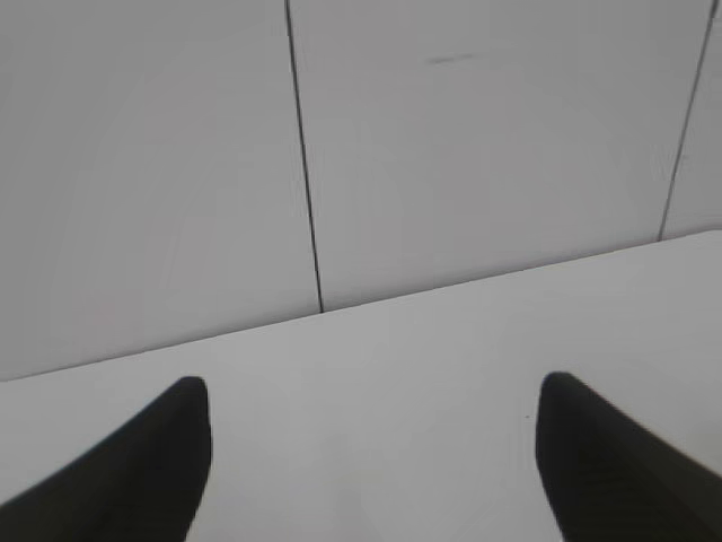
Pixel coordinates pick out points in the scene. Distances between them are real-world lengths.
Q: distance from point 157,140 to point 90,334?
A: 20.1cm
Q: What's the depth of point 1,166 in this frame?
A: 44.5cm
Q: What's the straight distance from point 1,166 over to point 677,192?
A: 67.5cm
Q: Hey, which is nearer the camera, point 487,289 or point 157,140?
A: Point 157,140
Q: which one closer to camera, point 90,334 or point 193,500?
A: Point 193,500
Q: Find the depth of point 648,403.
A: 41.9cm
